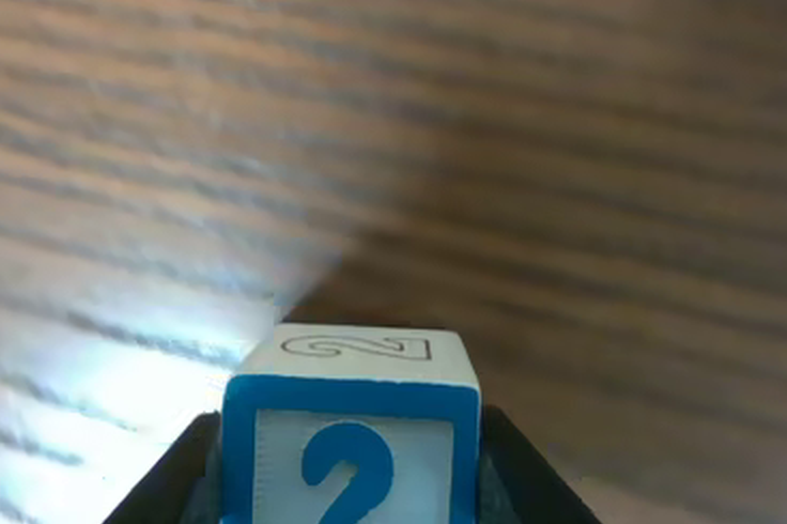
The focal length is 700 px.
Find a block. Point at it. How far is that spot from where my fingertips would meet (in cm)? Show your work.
Where the fingertips would meet: at (334, 463), depth ≈ 9.5 cm
Block: at (349, 396), depth ≈ 7.7 cm
Forward = object depth − fingertip depth = 7.7 − 9.5 = -1.8 cm
Right of the fingertips ≈ 0.2 cm
Down from the fingertips ≈ -1.4 cm
Straight-line distance = √(forward² + right² + down²) = √((-1.8)² + 0.2² + (-1.4)²) = 2.3 cm
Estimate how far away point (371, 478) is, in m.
0.077
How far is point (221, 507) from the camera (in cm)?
7.9
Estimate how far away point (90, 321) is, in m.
0.115
